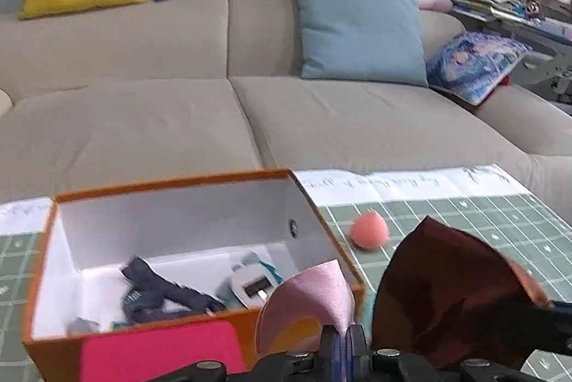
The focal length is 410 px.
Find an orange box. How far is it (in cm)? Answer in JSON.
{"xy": [192, 229], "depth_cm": 48.2}
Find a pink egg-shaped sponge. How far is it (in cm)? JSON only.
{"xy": [368, 231], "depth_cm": 55.8}
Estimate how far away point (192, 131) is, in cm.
80.0
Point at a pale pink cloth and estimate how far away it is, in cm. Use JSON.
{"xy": [317, 293], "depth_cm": 14.7}
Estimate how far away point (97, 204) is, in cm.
40.5
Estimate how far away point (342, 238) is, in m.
0.593
